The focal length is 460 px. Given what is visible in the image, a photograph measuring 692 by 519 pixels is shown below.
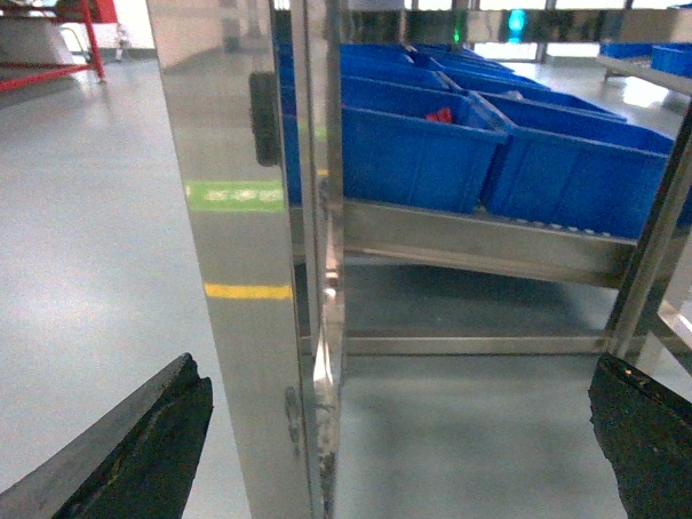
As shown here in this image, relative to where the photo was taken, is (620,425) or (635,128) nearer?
(620,425)

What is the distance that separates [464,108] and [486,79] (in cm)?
53.6

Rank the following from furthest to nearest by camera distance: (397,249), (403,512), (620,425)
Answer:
(397,249), (403,512), (620,425)

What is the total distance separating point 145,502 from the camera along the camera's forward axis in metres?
0.076

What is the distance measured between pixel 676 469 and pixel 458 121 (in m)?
1.079

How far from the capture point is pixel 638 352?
2.737 feet

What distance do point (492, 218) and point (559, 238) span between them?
0.434ft

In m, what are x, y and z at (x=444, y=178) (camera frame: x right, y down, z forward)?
(0.181, -0.149, 0.848)

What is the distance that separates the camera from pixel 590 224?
2.979 ft

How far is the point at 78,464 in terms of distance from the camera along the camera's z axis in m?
0.067

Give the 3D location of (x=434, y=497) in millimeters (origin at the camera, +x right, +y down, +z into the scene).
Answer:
(135, 367, 692)

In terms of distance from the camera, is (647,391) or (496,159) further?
(496,159)

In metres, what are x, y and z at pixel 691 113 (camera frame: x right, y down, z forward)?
(0.534, -0.226, 0.697)

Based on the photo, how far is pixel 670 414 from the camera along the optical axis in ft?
0.251

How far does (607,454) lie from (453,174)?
790 millimetres

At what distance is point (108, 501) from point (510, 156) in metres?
0.859

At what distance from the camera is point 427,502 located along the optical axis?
0.686 m

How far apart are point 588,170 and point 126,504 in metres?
0.938

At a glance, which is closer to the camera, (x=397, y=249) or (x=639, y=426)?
(x=639, y=426)

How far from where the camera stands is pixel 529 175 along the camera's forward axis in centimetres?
84.8

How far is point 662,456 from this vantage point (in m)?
0.078

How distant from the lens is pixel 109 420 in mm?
76

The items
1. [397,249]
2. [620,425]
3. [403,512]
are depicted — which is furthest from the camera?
[397,249]
